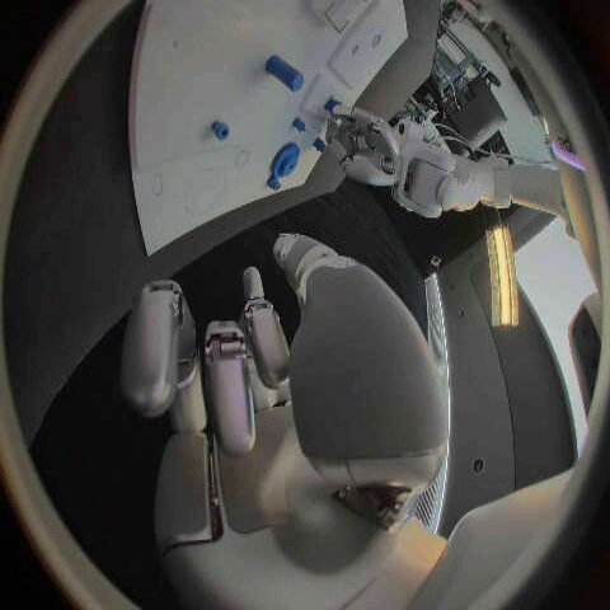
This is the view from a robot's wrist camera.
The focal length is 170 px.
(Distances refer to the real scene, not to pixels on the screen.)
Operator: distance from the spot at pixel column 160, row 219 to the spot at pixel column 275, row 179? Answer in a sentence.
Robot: The segment joining the spot at pixel column 160, row 219 and the spot at pixel column 275, row 179 has a length of 20.4 cm.
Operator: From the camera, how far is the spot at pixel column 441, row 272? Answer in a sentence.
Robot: Relative to the camera, the spot at pixel column 441, row 272 sits at a depth of 239.4 cm.
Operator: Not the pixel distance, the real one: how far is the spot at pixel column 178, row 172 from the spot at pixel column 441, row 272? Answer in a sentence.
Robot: The actual distance between the spot at pixel column 178, row 172 and the spot at pixel column 441, row 272 is close to 346.7 cm.
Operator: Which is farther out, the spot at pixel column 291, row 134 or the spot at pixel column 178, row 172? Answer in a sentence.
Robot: Comparing the spot at pixel column 178, row 172 and the spot at pixel column 291, row 134, the more distant object is the spot at pixel column 291, row 134.
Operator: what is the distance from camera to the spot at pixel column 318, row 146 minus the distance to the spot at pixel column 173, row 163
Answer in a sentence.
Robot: The distance from the camera to the spot at pixel column 318, row 146 minus the distance to the spot at pixel column 173, row 163 comes out to 17.9 cm.
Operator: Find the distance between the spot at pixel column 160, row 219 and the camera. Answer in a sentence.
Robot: The range from the camera to the spot at pixel column 160, row 219 is 15.1 cm.
